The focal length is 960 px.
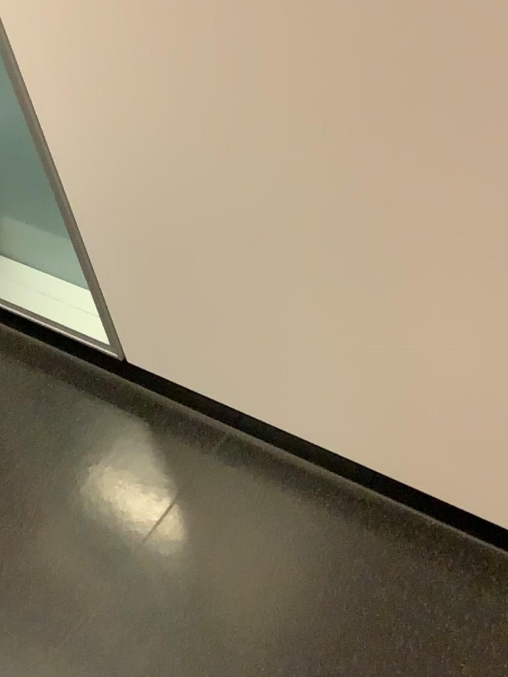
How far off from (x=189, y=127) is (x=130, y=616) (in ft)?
2.26

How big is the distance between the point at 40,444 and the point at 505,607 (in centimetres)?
77

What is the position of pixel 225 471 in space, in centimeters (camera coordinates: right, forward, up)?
(-4, 148, -20)

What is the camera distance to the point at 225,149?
3.43ft

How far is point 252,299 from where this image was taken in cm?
122

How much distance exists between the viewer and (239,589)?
134cm

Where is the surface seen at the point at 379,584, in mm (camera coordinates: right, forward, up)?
(170, 1317, -333)

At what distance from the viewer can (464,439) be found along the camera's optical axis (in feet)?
3.83

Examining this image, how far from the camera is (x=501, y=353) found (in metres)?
1.02

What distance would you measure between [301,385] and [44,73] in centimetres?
52

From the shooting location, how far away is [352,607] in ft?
4.27

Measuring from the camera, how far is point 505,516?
1.23 m

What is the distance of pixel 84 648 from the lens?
1312 millimetres

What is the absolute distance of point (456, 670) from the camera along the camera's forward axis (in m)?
1.22

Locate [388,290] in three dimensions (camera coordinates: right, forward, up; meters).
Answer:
(0.15, 1.05, 0.05)

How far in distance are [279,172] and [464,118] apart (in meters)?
0.25

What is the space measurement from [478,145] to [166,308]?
619mm
